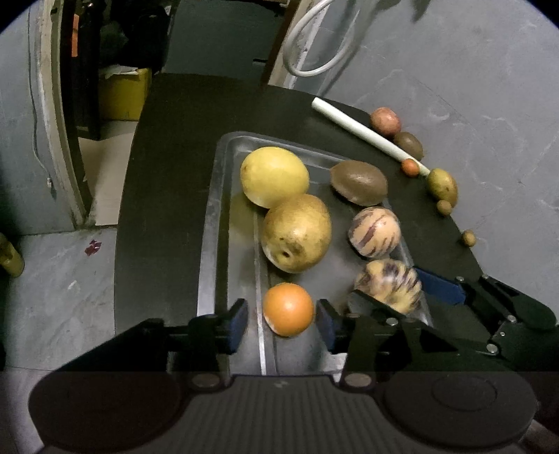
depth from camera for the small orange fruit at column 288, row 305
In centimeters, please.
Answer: 15.5 cm
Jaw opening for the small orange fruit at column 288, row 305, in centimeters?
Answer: 3.2 cm
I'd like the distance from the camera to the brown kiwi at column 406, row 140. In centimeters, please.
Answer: 41.9 cm
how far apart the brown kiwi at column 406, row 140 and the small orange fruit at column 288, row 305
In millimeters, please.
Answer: 416 mm
